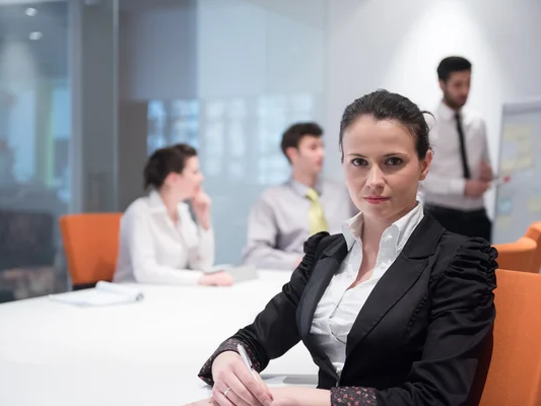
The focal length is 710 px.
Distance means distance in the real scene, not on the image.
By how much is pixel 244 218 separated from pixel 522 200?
2206 millimetres

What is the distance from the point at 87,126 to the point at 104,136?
6.3 inches

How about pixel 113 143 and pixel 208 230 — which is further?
pixel 113 143

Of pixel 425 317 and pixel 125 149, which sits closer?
pixel 425 317

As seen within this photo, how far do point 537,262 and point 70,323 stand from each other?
1.98 m

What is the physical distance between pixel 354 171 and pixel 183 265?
244 cm

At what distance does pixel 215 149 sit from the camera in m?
5.84

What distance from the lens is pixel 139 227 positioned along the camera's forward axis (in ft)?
11.4

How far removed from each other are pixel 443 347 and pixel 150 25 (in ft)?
17.1

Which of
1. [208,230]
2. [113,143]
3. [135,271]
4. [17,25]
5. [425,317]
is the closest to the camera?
[425,317]

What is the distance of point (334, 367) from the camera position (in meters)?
1.45

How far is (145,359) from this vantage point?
1836 millimetres

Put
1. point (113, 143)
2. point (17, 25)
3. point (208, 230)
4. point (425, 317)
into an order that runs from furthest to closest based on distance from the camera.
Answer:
point (113, 143), point (17, 25), point (208, 230), point (425, 317)

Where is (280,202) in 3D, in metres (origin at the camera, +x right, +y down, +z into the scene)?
(0.06, 0.00, 4.16)

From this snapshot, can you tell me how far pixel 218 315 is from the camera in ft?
8.03

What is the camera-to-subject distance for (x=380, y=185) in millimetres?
1428

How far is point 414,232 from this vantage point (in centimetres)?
142

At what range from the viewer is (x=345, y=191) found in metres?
4.27

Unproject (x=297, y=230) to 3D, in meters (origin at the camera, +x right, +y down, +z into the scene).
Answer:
(0.16, 0.16, 4.13)

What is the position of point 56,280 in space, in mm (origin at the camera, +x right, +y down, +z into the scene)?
(-1660, 602, 5484)

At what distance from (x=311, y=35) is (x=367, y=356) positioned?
440 centimetres

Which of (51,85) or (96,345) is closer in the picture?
(96,345)

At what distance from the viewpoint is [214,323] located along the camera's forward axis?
2304mm
